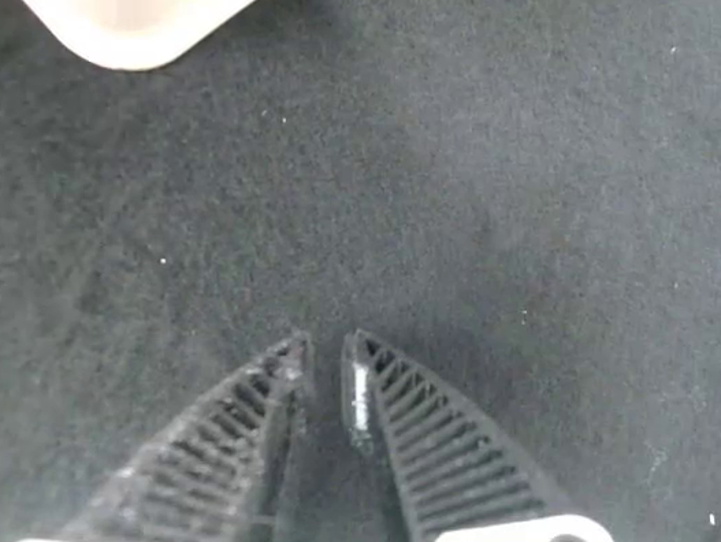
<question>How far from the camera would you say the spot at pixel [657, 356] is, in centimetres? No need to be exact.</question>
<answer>around 19 cm</answer>
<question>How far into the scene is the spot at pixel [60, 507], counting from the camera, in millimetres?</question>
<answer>around 131 mm</answer>
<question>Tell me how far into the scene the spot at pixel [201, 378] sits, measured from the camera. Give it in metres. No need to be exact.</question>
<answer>around 0.14 m</answer>
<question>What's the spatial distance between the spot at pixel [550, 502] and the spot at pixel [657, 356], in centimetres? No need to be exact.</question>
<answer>around 12 cm</answer>
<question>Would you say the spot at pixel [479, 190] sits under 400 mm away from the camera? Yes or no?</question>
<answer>yes</answer>
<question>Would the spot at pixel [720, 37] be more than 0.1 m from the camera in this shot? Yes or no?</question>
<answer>yes</answer>
